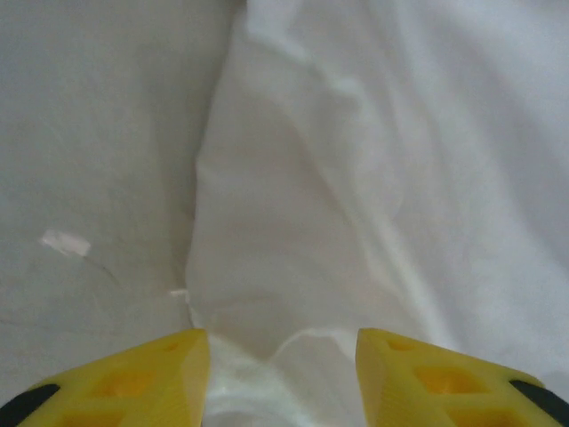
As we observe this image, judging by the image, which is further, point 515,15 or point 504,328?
point 504,328

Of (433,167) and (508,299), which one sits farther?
(508,299)

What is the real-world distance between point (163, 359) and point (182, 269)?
0.129ft

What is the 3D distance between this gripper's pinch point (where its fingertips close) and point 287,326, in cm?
3.3

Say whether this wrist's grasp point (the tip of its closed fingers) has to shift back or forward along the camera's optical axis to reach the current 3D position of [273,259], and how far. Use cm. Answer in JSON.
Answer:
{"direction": "forward", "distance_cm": 2.3}

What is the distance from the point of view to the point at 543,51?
4.56 inches

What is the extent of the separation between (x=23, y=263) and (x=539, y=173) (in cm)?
17.7

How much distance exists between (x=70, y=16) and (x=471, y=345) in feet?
0.603

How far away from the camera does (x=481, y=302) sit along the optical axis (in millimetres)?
145

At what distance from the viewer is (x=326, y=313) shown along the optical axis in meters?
0.128

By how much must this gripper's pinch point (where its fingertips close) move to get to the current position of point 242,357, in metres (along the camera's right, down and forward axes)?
(-0.014, 0.015, 0.030)

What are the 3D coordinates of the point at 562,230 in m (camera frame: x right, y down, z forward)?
(0.117, 0.007, 0.143)

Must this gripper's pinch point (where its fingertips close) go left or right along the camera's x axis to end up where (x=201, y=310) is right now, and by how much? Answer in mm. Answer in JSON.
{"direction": "left", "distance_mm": 27}

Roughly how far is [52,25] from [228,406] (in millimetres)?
130

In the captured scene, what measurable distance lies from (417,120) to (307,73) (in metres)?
0.040

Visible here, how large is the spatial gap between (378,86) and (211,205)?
6.3 centimetres

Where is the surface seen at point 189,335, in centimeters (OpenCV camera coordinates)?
(-2.2, 2.9, 8.4)

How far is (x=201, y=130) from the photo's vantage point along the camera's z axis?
98 millimetres

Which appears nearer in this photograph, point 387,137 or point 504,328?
point 387,137

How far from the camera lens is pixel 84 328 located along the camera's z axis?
0.108 m

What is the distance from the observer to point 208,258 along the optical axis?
0.362 feet

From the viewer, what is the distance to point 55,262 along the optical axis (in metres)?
0.100

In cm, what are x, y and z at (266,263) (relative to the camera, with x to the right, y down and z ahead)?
(-0.4, 1.6, 11.6)

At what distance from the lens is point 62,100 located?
0.088 m

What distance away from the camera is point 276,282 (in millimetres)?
119
